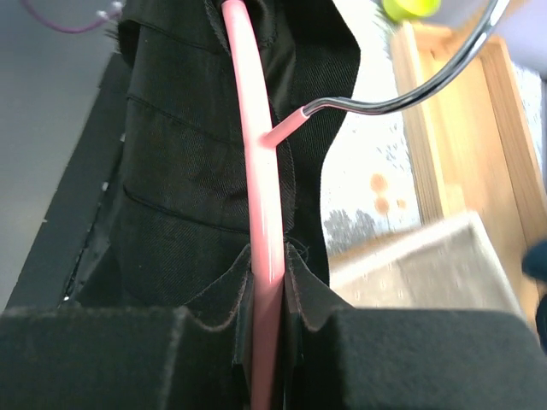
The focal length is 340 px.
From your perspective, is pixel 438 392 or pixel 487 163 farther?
pixel 487 163

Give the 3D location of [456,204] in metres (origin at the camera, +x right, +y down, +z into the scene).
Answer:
(0.328, -0.008, 0.598)

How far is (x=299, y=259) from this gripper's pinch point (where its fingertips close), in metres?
0.03

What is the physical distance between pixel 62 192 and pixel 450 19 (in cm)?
81.1

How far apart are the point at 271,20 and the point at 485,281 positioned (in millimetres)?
386

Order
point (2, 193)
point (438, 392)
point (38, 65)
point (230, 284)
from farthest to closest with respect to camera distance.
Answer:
1. point (38, 65)
2. point (2, 193)
3. point (230, 284)
4. point (438, 392)

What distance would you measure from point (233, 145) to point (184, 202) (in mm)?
40

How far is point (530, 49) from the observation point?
0.73 metres

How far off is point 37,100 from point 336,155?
1.466 feet

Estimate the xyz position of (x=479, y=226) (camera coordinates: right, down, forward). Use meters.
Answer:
(0.232, 0.020, 0.376)

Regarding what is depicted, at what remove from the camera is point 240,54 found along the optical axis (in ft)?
0.41

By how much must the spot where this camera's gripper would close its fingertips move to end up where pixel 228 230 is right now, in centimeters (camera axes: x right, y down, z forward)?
(-2.2, -0.8, 2.8)

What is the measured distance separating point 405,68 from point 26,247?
654 millimetres

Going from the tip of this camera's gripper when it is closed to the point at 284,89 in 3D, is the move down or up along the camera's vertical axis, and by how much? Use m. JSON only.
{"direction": "up", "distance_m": 0.076}

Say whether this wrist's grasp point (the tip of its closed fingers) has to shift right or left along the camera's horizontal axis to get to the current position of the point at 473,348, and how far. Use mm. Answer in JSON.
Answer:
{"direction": "right", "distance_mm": 21}

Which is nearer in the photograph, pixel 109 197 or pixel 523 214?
pixel 109 197

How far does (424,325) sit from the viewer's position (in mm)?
33

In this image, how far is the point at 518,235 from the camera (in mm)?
619

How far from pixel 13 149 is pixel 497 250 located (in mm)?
778

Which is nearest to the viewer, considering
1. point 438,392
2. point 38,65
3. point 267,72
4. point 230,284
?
point 438,392

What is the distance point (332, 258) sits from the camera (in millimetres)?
495

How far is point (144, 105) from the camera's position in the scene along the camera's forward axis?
0.602 ft

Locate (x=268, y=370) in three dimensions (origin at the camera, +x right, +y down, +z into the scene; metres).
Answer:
(-0.002, 0.049, 0.101)

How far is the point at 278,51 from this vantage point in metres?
0.15

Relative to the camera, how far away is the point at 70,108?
467 mm

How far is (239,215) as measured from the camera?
0.18m

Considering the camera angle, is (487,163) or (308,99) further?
(487,163)
